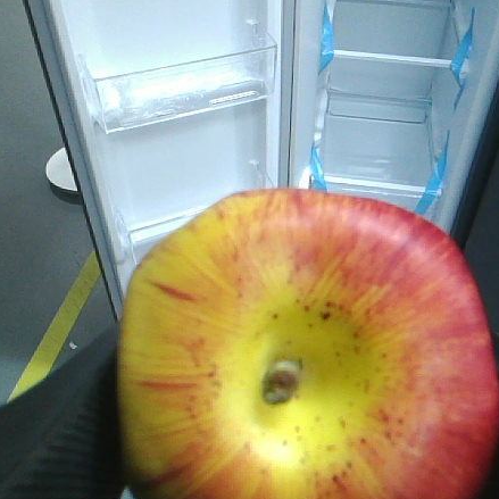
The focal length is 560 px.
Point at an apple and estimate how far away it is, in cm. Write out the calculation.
Location: (307, 362)
Edge pixels: (119, 347), (491, 347)
Size in the image = 491 - 119 = 372 px
Physical size ~ 6.2 cm
Distance from the camera = focal length * physical size / size in the image = 560 * 6.2 / 372 = 9.3 cm
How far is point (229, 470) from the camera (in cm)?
8.5
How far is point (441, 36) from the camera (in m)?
1.412
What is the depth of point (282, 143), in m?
1.041
